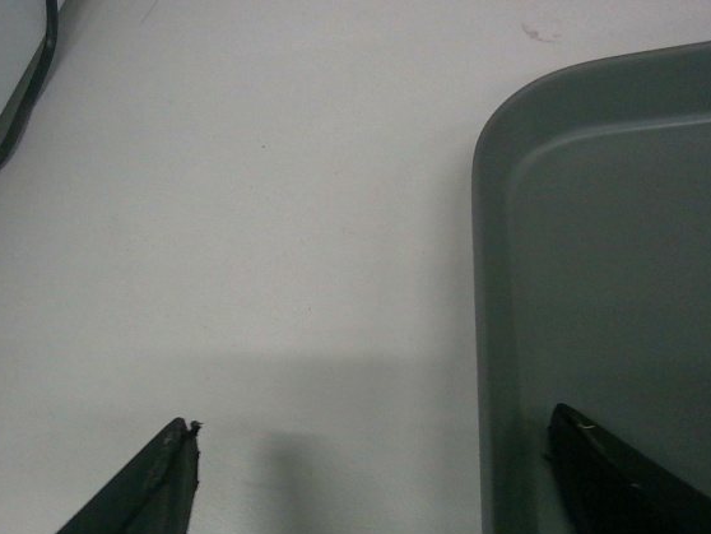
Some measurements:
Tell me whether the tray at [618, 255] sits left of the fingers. no
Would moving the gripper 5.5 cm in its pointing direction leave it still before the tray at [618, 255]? no
